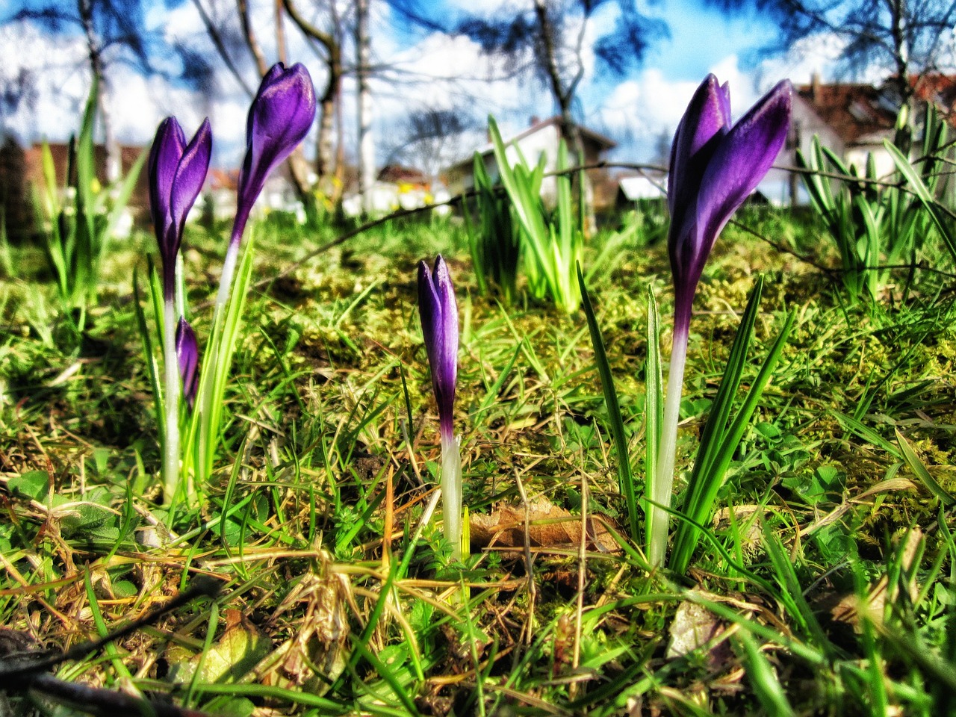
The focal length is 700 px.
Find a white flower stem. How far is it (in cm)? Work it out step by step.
Location: (214, 361)
Endpoints: (199, 479), (229, 242)
Apparent size = sqrt((229 - 199)^2 + (479 - 242)^2) = 239 px
Actual size: about 7.0 cm
Distance from the camera = focal length * actual size / apparent size = 700 * 7.0 / 239 = 20.5 cm
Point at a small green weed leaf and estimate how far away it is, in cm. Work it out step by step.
Location: (222, 653)
Endpoints: (170, 675), (266, 635)
Apparent size = sqrt((266 - 170)^2 + (675 - 635)^2) = 104 px
Actual size: about 2.1 cm
Distance from the camera = focal length * actual size / apparent size = 700 * 2.1 / 104 = 14.1 cm
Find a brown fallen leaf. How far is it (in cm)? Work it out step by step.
Location: (539, 529)
Endpoints: (468, 523), (612, 536)
Apparent size = sqrt((612 - 468)^2 + (536 - 523)^2) = 145 px
Actual size: about 3.6 cm
Distance from the camera = focal length * actual size / apparent size = 700 * 3.6 / 145 = 17.4 cm
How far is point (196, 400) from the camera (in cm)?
21.0
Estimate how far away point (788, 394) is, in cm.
23.0
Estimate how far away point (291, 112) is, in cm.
18.9
